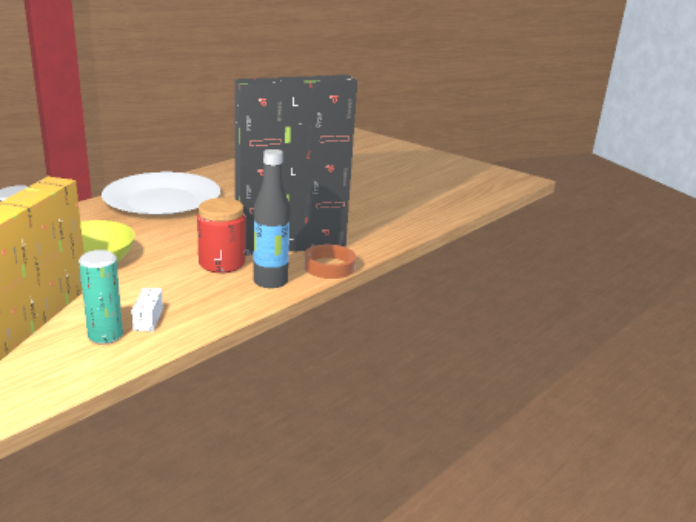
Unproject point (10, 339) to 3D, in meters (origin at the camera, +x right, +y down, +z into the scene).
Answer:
(-0.488, 0.113, 1.007)

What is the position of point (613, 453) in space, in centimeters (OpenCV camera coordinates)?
(69.4, 51.0, 203.9)

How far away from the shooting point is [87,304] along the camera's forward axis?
102.3 centimetres

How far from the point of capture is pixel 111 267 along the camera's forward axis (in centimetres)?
100.8

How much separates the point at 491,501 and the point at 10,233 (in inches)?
52.72

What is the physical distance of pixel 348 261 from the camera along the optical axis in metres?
1.306

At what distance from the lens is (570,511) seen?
71.86 inches

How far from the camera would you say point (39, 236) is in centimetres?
104.1

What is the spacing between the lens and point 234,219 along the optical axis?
1251mm

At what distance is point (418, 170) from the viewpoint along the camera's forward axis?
185.1cm

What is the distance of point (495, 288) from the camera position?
9.381ft

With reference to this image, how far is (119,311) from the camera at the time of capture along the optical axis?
3.441ft

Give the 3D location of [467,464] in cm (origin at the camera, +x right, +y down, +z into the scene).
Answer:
(30.5, 52.7, 194.6)
